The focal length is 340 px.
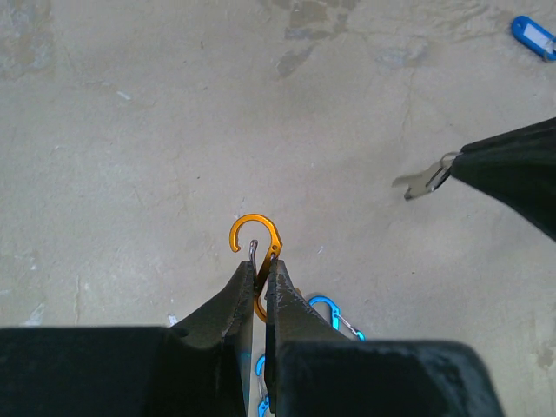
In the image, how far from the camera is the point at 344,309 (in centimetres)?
23.4

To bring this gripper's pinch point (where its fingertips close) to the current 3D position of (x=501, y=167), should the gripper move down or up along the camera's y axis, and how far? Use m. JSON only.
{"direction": "up", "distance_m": 0.042}

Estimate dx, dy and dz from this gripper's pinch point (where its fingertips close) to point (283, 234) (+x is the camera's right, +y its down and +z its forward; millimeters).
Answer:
(9, -9, 84)

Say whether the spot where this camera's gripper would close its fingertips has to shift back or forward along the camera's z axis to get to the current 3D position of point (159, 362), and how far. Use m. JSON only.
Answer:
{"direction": "back", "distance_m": 0.116}

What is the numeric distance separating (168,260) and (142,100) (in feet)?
0.353

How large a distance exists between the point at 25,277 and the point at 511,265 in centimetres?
33.7

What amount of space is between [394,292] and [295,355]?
8.97 inches

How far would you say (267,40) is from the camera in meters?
0.239

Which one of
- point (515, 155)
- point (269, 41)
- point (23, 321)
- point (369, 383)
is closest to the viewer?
point (369, 383)

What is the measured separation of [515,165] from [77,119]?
243mm

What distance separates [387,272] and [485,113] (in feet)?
0.483

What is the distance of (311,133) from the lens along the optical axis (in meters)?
0.239

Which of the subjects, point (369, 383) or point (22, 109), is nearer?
point (369, 383)

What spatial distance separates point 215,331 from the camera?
7.4 cm

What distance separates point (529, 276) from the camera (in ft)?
0.843

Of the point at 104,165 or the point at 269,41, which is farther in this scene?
the point at 269,41

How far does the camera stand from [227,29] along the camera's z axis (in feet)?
0.773

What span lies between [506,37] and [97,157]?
32.1cm

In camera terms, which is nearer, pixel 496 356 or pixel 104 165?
pixel 104 165

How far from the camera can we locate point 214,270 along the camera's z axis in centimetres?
22.4

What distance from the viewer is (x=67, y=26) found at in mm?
220

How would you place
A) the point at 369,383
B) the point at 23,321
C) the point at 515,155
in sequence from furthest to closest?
the point at 23,321 → the point at 515,155 → the point at 369,383

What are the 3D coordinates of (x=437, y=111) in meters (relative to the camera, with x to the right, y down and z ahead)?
(0.118, -0.076, 0.255)

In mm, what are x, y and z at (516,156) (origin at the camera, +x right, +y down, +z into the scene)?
(88, -20, 125)

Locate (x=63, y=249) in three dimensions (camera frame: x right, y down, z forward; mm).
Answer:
(-138, 24, 211)

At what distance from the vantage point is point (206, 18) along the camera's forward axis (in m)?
0.234

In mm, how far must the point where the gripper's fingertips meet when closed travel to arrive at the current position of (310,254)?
90
